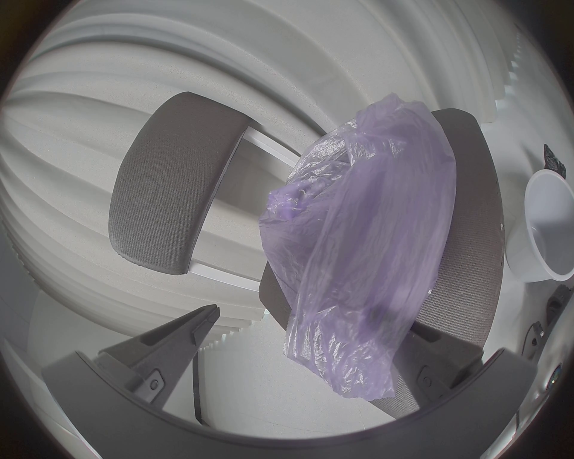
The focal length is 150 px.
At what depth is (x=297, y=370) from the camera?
0.588 meters

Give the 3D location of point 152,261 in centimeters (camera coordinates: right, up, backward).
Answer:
(-25.0, -5.9, -23.0)

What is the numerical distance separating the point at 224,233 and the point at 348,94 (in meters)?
0.547

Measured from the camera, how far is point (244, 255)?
60.0 cm

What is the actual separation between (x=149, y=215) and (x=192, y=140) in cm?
16.6

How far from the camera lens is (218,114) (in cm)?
26.3

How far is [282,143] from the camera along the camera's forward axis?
36.4 centimetres

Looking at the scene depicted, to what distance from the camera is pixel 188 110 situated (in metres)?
0.235

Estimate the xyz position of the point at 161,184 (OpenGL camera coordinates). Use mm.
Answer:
(-232, 85, -233)

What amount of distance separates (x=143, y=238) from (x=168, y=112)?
256 mm

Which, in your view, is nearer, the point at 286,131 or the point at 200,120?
the point at 200,120

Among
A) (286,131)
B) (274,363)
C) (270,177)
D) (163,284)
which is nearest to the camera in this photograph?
(286,131)

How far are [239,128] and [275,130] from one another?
8.2cm

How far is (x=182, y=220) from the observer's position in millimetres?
257

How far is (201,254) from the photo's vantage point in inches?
20.71

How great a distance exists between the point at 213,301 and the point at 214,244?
34.4 centimetres

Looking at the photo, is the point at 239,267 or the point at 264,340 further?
the point at 264,340

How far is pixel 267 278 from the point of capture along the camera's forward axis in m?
0.328

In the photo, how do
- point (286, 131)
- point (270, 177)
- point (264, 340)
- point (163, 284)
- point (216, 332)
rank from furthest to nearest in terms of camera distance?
1. point (216, 332)
2. point (264, 340)
3. point (163, 284)
4. point (270, 177)
5. point (286, 131)

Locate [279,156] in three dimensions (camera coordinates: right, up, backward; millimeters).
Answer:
(-17, 196, -388)

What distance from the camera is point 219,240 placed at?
53.7cm

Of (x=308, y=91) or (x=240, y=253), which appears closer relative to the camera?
(x=308, y=91)

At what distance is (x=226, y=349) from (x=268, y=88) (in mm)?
1646
